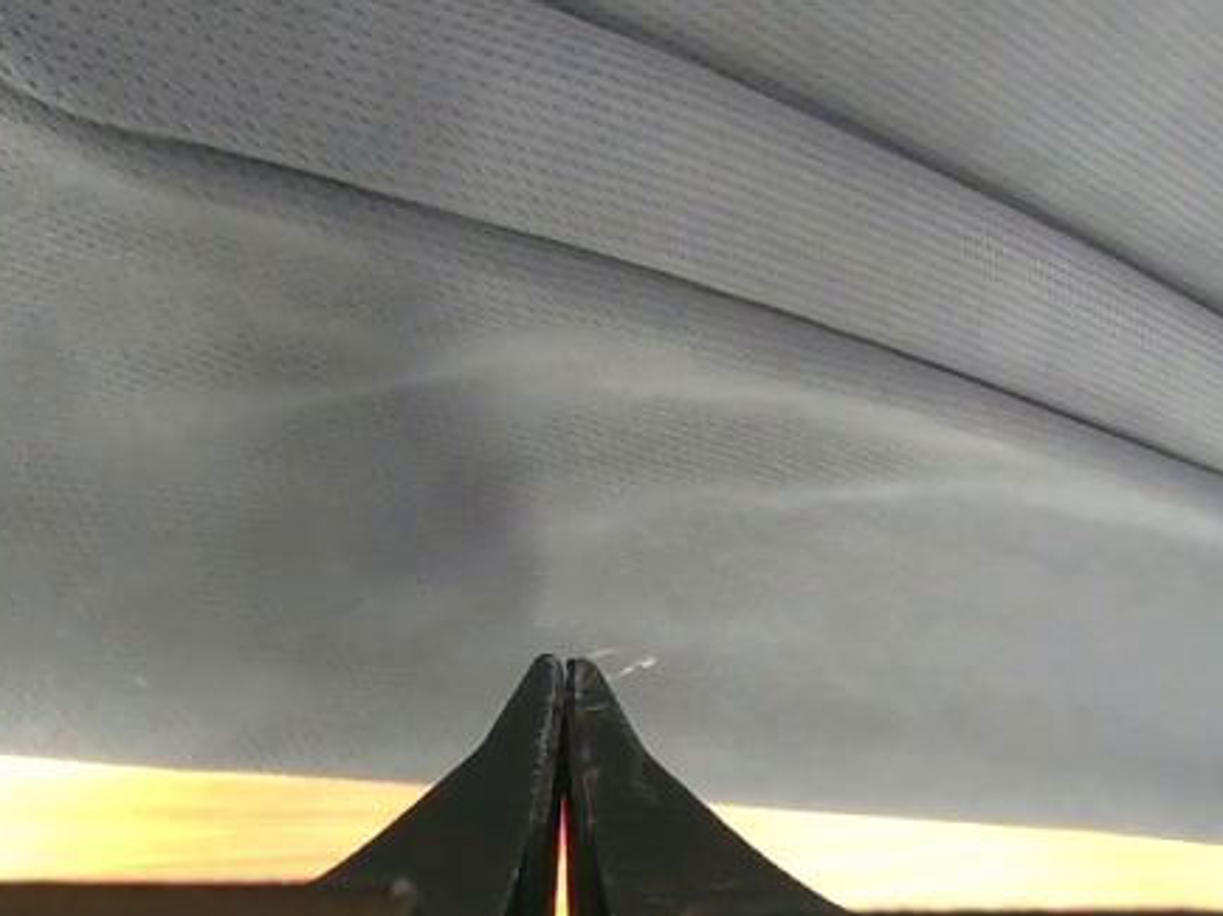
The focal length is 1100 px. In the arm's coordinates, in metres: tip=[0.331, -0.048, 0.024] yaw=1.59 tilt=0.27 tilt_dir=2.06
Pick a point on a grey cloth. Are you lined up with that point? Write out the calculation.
Grey cloth: at (869, 291)
Going straight down, the gripper lands at: (534, 594)
Error right in the image: about 0.042 m
Error up in the image: about 0.047 m
Image right, in the arm's axes = (cos(yaw), sin(yaw)) = (cos(1.59), sin(1.59)) = (-0.019, 1.000)
Image up, in the arm's axes = (-sin(yaw), cos(yaw)) = (-1.000, -0.019)
Move = error right * image right + error up * image up = 0.042 * (-0.019, 1.000) + 0.047 * (-1.000, -0.019) = (-0.048, 0.041) m
New position = tip + move = (0.331, -0.048) + (-0.048, 0.041) = (0.283, -0.007) m
Distance to move = sqrt((-0.048)^2 + 0.041^2) = 0.063 m
Lined up (within 0.02 m)? 0.063 >= 0.02, so no
